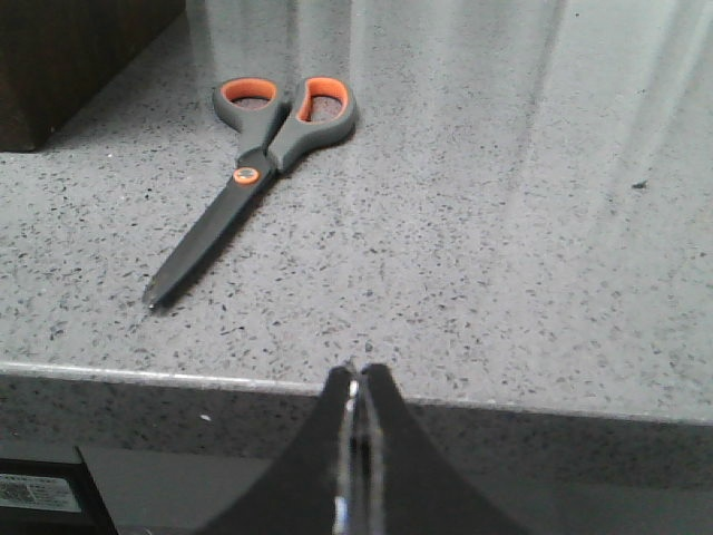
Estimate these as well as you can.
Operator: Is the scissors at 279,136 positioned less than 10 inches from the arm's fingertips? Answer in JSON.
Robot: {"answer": true}
